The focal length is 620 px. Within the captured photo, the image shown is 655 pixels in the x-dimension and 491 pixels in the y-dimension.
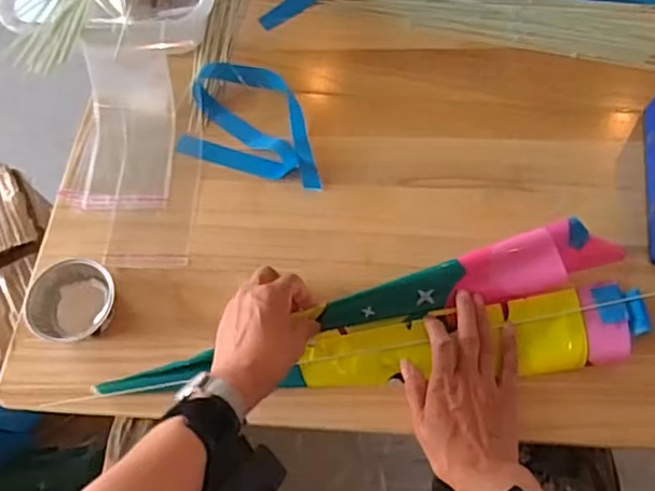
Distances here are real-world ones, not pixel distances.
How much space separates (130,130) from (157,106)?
0.042 meters

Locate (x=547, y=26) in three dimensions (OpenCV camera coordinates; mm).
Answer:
(284, -283, 779)

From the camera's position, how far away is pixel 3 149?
1.388 metres

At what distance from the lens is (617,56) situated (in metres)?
0.762

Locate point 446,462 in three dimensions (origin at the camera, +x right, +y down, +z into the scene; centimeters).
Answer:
(10.4, 18.8, 54.3)

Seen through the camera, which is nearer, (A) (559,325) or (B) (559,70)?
(A) (559,325)

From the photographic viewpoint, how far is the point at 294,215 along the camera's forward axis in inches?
27.10

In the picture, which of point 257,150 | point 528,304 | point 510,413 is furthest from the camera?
point 257,150

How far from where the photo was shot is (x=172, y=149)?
2.399ft

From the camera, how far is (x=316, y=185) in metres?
0.699

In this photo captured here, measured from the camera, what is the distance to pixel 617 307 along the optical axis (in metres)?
0.623

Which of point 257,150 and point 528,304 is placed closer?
point 528,304

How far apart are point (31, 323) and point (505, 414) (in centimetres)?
45.7

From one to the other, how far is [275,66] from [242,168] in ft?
0.515

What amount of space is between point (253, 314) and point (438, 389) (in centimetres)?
18.5

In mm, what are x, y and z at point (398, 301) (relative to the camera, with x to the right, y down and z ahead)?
(73, 56, 630)

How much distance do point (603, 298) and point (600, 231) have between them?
0.080 meters

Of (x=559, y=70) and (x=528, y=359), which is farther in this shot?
(x=559, y=70)

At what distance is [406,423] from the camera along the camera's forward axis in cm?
59.1

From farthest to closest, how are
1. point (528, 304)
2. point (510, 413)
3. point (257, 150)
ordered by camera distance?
1. point (257, 150)
2. point (528, 304)
3. point (510, 413)

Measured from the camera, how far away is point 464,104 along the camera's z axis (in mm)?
735

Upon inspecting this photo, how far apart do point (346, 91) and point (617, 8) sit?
37.9cm

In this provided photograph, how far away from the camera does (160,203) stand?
27.68 inches
